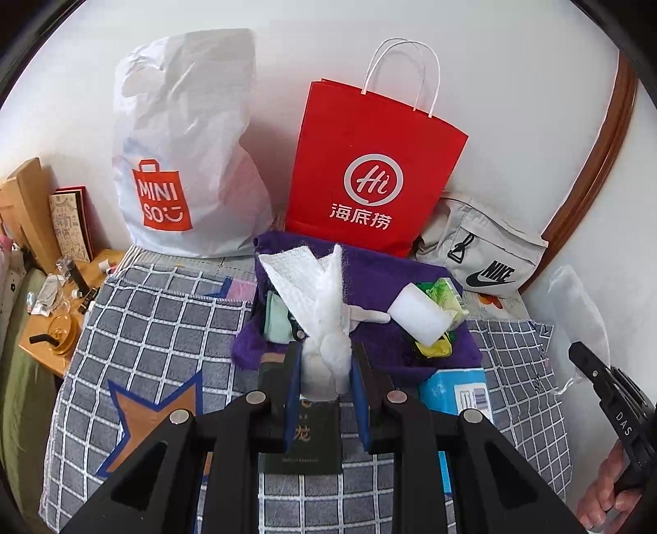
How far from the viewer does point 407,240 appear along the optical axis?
41.6 centimetres

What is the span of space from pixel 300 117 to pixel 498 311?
1.844 ft

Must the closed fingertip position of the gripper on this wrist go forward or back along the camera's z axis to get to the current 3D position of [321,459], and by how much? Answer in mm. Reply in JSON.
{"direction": "forward", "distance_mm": 53}

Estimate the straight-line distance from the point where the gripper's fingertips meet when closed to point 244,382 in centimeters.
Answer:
18.1

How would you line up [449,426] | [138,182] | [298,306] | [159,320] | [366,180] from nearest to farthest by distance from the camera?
[449,426] → [298,306] → [138,182] → [159,320] → [366,180]

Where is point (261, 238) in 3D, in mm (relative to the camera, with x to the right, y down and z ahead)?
(-90, -68, 350)

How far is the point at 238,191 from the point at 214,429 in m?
0.288

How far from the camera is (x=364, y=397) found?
78mm

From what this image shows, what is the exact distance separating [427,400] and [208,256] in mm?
367

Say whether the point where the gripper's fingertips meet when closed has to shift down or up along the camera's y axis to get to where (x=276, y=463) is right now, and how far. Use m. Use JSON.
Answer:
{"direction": "down", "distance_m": 0.116}

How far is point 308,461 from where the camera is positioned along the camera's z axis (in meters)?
0.179

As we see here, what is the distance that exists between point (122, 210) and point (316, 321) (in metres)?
0.361

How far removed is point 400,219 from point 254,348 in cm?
28.9

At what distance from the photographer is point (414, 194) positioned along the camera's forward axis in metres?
0.345

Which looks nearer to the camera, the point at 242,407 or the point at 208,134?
the point at 242,407

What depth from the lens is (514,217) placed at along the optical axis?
0.504 m

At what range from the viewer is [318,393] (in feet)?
0.350

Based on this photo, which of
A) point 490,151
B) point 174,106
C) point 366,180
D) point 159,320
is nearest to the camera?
point 174,106

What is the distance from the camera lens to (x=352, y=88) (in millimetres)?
303

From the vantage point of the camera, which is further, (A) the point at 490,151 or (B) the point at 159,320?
(A) the point at 490,151

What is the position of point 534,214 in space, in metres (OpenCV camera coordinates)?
(0.572, -0.194, 0.491)

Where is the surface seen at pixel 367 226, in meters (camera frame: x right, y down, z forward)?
(0.069, -0.094, 0.396)

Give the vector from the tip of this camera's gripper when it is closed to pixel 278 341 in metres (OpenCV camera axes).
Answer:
(-0.057, 0.034, 0.170)

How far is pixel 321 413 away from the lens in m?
0.211

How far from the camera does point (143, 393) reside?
217mm

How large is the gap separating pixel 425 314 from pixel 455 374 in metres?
0.090

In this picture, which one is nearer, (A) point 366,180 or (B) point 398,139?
(B) point 398,139
